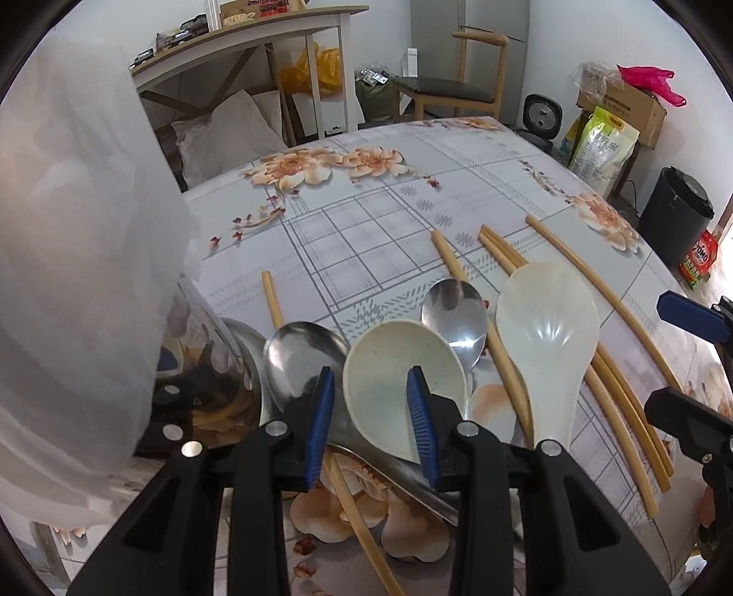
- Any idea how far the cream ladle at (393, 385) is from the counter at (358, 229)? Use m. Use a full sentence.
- Measured in 3D, the distance from the cream ladle at (393, 385) to the counter at (358, 229) is 0.129 m.
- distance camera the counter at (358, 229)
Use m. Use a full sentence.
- The distance between the camera and the counter at (358, 229) comes out to 0.201 m.
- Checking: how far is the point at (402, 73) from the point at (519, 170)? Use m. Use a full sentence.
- The segment joining the point at (402, 73) and the point at (519, 170) has a length of 1.899 m.
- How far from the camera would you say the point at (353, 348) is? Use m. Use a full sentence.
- The z-distance from the camera to the point at (353, 348) is 0.108 m.
